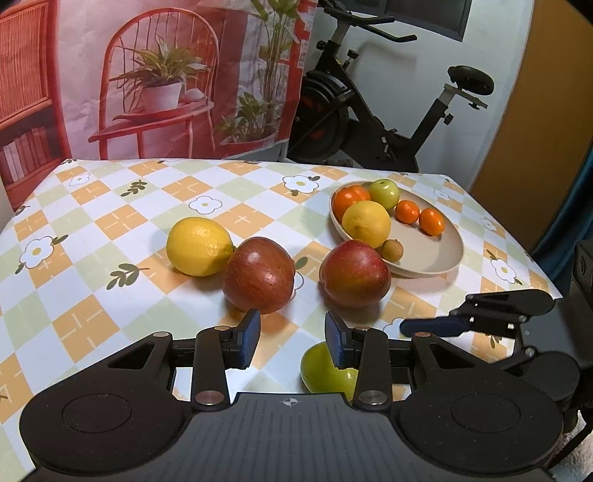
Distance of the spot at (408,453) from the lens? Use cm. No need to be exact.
4cm.
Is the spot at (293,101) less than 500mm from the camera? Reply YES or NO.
NO.
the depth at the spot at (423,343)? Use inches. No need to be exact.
3in.
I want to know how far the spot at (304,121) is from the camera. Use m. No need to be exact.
1.33m.
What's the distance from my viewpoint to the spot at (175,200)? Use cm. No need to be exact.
35cm.
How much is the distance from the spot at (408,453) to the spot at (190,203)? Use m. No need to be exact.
0.36m.
